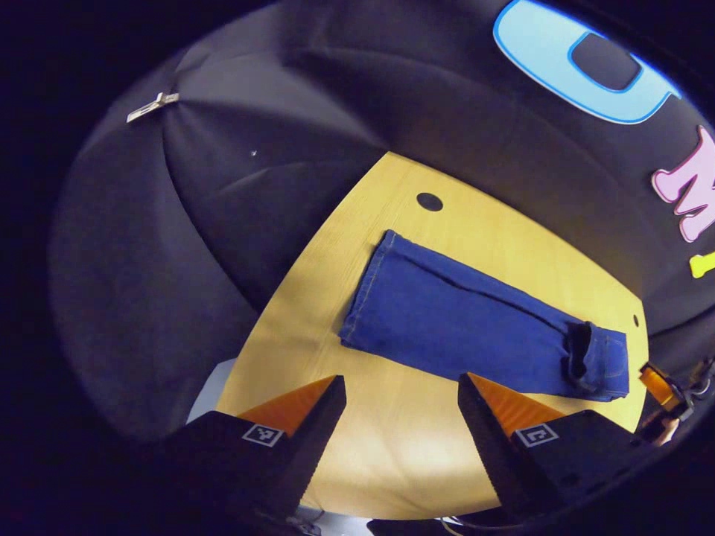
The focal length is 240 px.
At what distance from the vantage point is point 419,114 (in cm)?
31.5

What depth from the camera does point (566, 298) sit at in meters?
0.335

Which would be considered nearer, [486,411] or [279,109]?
[486,411]

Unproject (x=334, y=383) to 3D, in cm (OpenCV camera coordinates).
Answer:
(-1.7, 7.8, 12.8)

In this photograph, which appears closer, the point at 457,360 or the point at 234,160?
the point at 457,360

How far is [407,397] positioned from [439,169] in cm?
44.6

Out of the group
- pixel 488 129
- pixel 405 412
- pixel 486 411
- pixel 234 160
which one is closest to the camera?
pixel 486 411

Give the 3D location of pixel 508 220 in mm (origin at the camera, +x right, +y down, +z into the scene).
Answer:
(295, -111, 397)

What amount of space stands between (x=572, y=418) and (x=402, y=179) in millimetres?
441

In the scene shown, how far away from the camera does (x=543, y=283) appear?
0.343m

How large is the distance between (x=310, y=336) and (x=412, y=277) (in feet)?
0.492

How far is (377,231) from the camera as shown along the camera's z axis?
34.1cm

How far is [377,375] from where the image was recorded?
0.230m

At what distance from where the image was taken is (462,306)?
0.281m

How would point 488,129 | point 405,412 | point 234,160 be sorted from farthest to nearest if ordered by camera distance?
point 234,160, point 488,129, point 405,412

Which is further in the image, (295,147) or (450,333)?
(295,147)

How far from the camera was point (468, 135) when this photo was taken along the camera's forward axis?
312 mm

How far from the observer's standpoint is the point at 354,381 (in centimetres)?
22.4

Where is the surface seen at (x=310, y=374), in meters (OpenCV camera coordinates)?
(-0.053, 0.125, 0.224)

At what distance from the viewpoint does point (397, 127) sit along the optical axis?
361 millimetres

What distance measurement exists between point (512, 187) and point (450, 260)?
24.1 centimetres

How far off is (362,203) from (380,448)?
37.7 centimetres

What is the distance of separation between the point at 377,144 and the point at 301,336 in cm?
40.8
